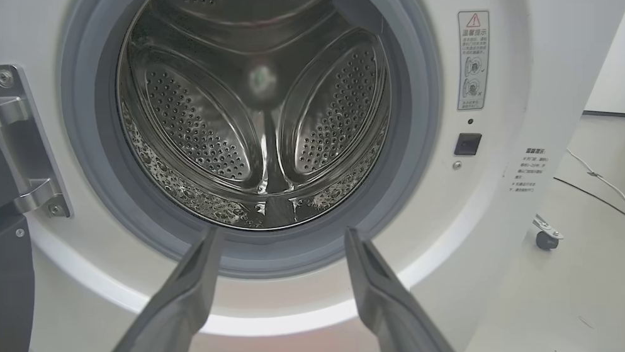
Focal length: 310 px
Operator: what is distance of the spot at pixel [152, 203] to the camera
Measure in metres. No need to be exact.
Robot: approx. 0.31 m
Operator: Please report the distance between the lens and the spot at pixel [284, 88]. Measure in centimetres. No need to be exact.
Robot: approx. 57 cm
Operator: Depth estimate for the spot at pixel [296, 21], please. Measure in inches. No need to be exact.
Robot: approx. 20 in
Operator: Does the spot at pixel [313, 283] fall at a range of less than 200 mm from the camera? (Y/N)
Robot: N
